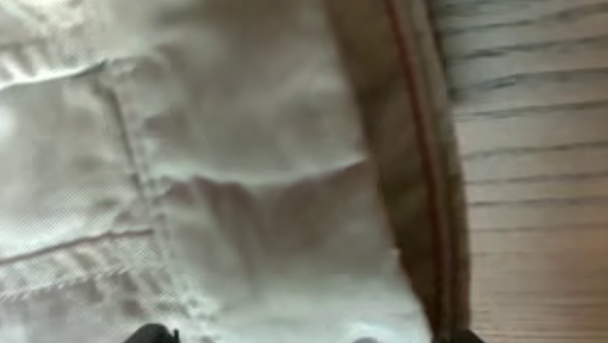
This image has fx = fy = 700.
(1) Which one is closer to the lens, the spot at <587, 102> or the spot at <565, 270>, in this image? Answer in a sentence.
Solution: The spot at <587, 102> is closer.
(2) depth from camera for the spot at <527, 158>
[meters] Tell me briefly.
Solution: Roughly 0.166 m.
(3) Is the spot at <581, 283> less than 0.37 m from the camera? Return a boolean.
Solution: true
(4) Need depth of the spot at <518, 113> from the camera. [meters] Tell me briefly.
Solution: 0.157 m or so.
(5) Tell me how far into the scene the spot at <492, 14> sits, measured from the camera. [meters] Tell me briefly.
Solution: Estimated at 0.140 m.
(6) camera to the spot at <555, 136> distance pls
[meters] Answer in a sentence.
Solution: It's roughly 0.160 m from the lens.
